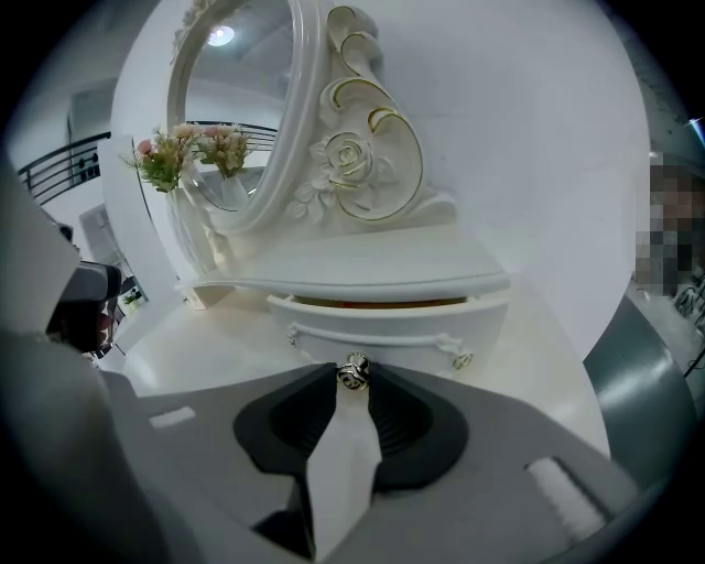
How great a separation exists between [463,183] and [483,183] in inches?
1.03

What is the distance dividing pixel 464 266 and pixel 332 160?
183 mm

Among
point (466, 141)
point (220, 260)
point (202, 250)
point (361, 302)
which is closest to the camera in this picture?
point (361, 302)

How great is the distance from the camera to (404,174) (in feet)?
0.55

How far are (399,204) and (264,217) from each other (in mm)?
228

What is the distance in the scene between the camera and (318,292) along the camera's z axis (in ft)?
0.41

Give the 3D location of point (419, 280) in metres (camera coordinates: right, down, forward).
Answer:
(0.041, 0.000, 0.099)

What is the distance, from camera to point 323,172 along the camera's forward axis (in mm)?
202

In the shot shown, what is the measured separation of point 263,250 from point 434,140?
1.151 ft

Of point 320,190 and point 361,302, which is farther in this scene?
point 320,190

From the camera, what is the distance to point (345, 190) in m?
0.20

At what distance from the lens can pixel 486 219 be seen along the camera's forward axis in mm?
177

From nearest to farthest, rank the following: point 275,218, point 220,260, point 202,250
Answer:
point 275,218
point 202,250
point 220,260

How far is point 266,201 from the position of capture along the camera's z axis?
0.24m

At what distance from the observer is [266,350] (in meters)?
0.22

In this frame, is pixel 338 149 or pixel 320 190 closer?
pixel 338 149

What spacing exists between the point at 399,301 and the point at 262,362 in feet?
0.68

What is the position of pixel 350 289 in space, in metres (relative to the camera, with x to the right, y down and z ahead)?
(-0.001, 0.006, 0.112)

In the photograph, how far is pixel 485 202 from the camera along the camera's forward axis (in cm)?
16.7

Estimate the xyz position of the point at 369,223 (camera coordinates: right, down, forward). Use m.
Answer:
(0.023, -0.078, 0.217)

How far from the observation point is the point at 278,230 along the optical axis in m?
0.29

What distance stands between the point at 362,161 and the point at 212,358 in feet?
1.22

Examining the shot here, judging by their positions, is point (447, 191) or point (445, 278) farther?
point (447, 191)
